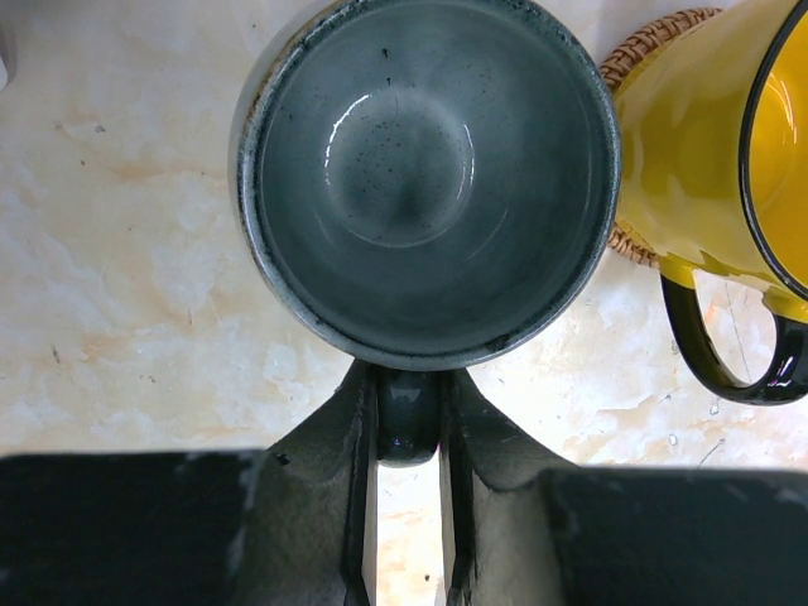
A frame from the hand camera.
the tan woven coaster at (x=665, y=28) left/right from fingers ... right by 9.3 centimetres
the grey-green cup at (x=424, y=150) left/right from fingers ... right by 0.2 centimetres
the yellow cup at (x=713, y=106) left/right from fingers ... right by 7.2 centimetres
remaining stroke from fingertips to the grey-green cup at (x=424, y=150) ... 2.4 centimetres
TCP advance needed to reach the tan woven coaster ... 11.5 centimetres
